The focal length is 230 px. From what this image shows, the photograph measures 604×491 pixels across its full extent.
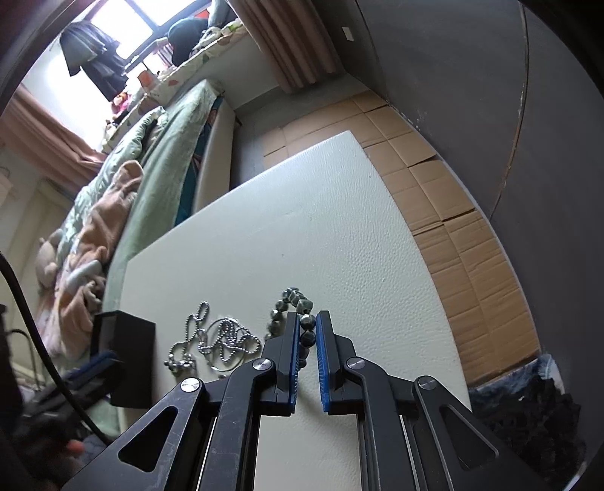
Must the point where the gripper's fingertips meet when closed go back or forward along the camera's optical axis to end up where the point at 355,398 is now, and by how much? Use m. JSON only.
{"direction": "back", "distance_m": 0.063}

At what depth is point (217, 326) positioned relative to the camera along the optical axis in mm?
200

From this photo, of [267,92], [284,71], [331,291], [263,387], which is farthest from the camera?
[267,92]

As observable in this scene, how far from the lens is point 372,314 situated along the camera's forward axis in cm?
14.6

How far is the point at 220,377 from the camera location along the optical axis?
176 millimetres

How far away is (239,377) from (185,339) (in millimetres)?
181

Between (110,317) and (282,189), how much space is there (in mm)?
270

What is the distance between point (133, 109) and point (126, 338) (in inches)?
74.06

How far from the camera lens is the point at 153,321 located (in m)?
0.246

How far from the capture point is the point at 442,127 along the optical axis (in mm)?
547

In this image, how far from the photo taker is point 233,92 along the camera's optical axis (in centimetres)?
126.7

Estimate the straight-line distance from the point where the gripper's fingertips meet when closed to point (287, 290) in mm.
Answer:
54

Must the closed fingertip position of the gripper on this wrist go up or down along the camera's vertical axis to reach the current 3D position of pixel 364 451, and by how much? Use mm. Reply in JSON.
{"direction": "down", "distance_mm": 16}

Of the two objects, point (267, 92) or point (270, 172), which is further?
point (267, 92)

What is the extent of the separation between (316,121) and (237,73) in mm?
758

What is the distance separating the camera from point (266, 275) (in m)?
0.198

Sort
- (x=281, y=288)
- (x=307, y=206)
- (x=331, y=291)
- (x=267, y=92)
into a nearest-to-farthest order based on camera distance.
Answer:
(x=331, y=291)
(x=281, y=288)
(x=307, y=206)
(x=267, y=92)

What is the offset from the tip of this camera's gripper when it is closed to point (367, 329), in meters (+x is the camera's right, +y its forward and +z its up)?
(0.039, 0.014, -0.009)

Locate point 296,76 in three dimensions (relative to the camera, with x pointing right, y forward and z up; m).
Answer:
(-0.058, 1.122, 1.148)

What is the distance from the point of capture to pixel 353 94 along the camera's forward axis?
103.2cm

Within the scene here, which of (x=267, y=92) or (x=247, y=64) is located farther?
(x=267, y=92)

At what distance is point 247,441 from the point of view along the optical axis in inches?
1.77

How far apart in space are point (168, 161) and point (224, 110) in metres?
0.825

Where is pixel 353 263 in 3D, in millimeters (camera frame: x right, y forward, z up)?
(35, 168, -2)

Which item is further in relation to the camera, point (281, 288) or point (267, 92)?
point (267, 92)

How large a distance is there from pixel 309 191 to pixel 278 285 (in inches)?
3.70

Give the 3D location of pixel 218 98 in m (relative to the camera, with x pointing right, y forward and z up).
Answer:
(-0.533, 1.101, 0.991)
